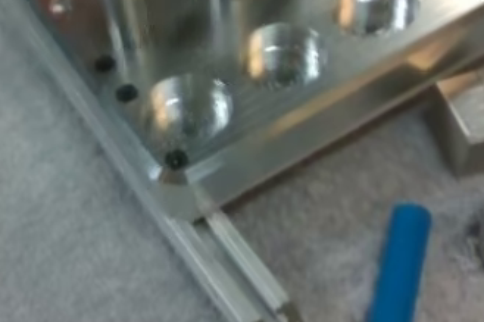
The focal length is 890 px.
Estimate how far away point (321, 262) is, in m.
0.416
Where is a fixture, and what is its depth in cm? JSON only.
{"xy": [289, 5], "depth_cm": 43.1}
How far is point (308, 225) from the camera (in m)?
0.428
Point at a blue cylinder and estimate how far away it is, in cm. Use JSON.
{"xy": [399, 269], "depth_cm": 39.2}
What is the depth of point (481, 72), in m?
0.430
